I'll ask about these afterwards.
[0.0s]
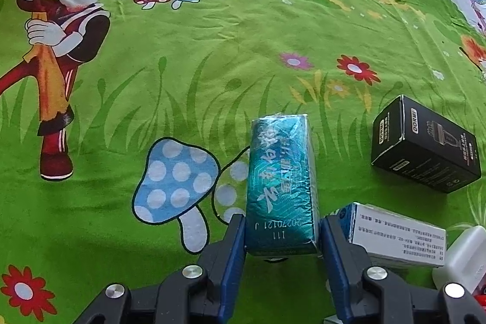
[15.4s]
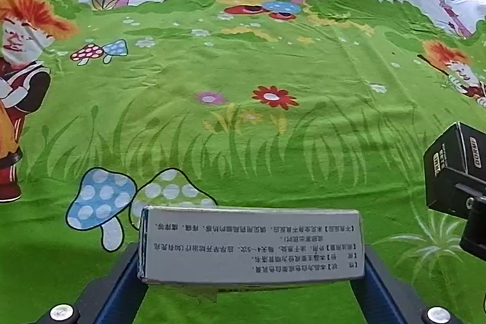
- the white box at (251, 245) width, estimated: 24 mm
